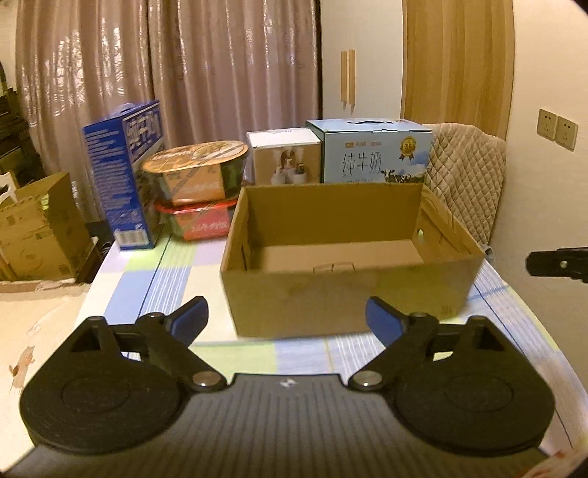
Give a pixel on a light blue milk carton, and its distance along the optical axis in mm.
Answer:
(375, 154), 537 mm

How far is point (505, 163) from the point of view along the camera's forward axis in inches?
29.97

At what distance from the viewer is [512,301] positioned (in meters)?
0.366

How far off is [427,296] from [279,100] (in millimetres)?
1293

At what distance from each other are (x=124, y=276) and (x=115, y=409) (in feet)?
1.670

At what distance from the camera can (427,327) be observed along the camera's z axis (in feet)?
0.274

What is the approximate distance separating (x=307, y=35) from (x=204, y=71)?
0.572 metres

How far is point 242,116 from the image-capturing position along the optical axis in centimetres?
135.0

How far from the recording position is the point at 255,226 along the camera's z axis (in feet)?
1.650

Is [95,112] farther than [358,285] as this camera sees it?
Yes

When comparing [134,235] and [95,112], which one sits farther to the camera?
[95,112]

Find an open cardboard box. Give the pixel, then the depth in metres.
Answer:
(349,294), 0.307 metres

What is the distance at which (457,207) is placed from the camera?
76.8 centimetres

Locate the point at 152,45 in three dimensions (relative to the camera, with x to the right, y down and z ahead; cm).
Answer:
(-67.5, -93.7, 101.1)

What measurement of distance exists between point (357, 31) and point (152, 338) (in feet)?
3.549

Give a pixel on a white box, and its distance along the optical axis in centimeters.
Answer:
[284,158], 50.8 centimeters

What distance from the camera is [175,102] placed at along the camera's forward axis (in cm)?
122.4

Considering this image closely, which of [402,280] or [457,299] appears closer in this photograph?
[402,280]

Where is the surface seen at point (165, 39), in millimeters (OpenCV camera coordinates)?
(-606, -958, 1008)

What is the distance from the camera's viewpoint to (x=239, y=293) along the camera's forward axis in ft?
0.997

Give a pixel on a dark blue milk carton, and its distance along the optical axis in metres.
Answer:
[128,169], 0.430 metres
